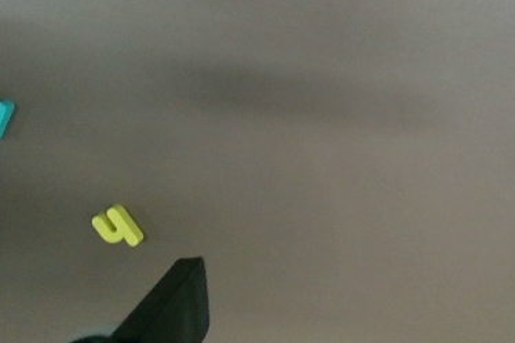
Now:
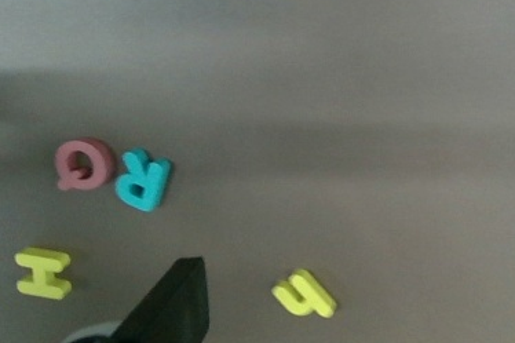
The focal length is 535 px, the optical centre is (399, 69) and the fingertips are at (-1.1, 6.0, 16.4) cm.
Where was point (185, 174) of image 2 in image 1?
[28, 115]
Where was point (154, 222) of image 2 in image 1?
out of view
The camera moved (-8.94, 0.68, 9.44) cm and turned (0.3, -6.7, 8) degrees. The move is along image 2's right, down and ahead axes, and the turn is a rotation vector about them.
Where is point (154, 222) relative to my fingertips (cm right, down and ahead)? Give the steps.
Same point in image 1: out of view, so can't triangulate
Depth ≈ 33.3 cm
Right of the camera ≈ -15.4 cm
Down from the camera ≈ 9.6 cm
Offset = (right, down, depth) - fingertips = (-15.4, 9.6, 33.3) - (-1.1, 6.0, 16.4) = (-14.3, 3.6, 16.9) cm
Is that point where the fingertips would close? no
